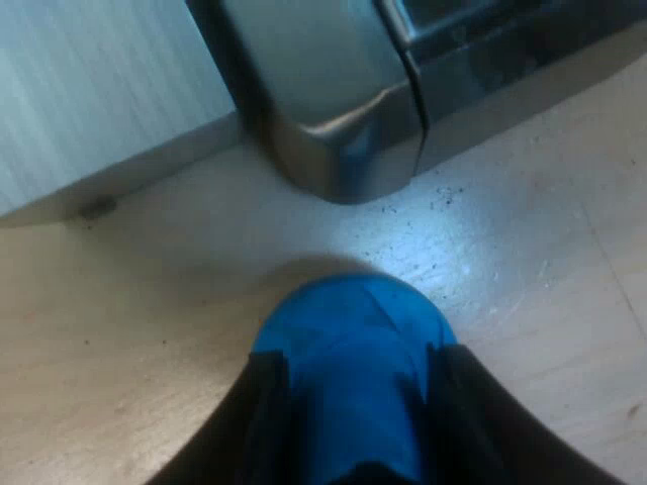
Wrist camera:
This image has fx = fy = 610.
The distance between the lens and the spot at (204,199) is 157 millimetres.
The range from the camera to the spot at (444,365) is 107 millimetres.
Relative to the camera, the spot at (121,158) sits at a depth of 104 millimetres.
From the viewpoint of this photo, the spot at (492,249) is 168 millimetres away.
